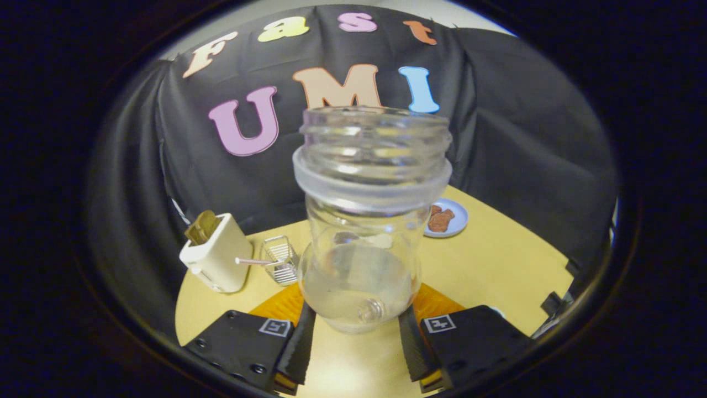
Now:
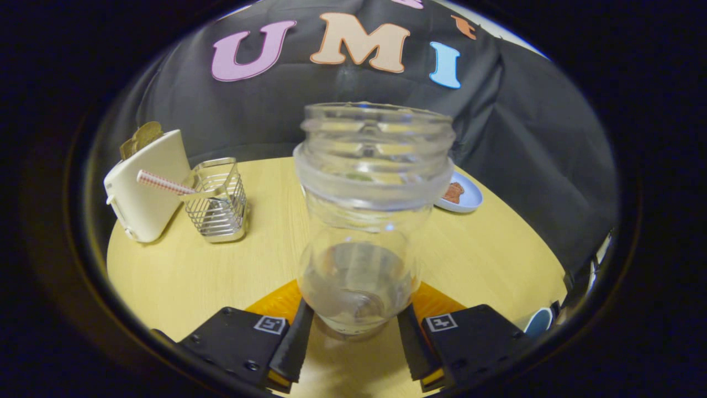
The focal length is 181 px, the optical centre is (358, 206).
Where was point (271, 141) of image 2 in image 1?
[298, 200]
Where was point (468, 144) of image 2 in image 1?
[463, 160]
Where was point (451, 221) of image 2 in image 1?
[441, 245]
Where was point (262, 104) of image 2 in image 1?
[281, 173]
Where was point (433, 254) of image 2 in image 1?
[424, 273]
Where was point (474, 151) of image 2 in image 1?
[470, 164]
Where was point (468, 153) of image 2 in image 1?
[464, 168]
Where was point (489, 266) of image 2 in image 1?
[471, 274]
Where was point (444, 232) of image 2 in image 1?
[434, 256]
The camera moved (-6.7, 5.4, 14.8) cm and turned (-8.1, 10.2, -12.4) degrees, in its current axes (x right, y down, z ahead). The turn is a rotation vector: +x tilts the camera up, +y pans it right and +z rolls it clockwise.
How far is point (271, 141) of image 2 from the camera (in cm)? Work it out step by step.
Same point in image 1: (298, 200)
Lens distortion: too large to triangulate
Depth ≈ 51.1 cm
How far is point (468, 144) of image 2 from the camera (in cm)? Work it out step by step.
Same point in image 1: (463, 160)
Lens distortion: too large to triangulate
Depth ≈ 72.7 cm
